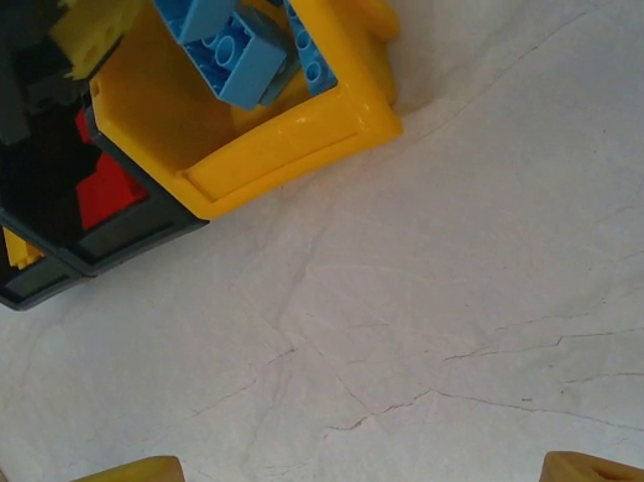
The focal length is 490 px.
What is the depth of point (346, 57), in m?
0.170
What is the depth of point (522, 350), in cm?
19.6
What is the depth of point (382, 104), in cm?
18.4
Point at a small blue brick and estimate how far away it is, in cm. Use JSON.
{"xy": [247, 62], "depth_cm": 20.5}
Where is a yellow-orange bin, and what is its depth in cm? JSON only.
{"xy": [216, 155], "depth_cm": 22.1}
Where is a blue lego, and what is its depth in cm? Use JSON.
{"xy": [322, 79], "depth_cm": 21.1}
